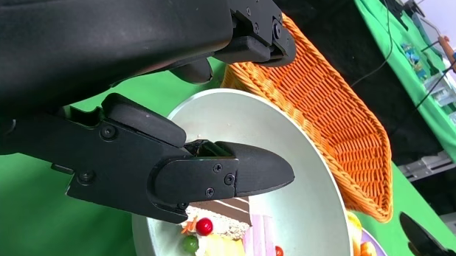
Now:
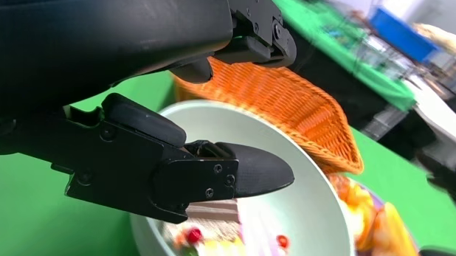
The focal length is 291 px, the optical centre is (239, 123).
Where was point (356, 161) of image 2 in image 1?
[385, 208]
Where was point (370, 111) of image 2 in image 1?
[418, 150]
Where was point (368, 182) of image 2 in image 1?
[389, 228]
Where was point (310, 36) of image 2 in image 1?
[383, 51]
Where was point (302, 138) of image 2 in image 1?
[336, 165]
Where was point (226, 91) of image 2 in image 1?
[274, 87]
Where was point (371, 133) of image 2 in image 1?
[410, 172]
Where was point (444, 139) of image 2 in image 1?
out of view
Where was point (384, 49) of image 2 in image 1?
out of view
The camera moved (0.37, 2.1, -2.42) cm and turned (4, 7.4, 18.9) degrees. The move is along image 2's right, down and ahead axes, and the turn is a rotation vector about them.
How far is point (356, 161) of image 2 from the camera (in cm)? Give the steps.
In image 1: (385, 208)
Lens distortion: small
Corrected for the turn = (385, 208) rotated by (-4, -7.4, -18.9) degrees = (365, 180)
Shift in y = 180 - 161 = 19 px
Pixels from centre = 180 - 123 = 57 px
Depth = (focal length * move down - pixels from centre * move ahead) / shift = (291 * 2.1 - 57 * (-2.42)) / 19 = (611.1 - (-137.94)) / 19 = 749.04 / 19 = 39.4 cm
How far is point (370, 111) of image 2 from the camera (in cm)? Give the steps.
In image 1: (418, 150)
Lens distortion: small
Corrected for the turn = (418, 150) rotated by (-4, -7.4, -18.9) degrees = (373, 118)
Shift in y = 118 - 111 = 7 px, too small to triangulate
Depth by eye ≈ 106.1 cm
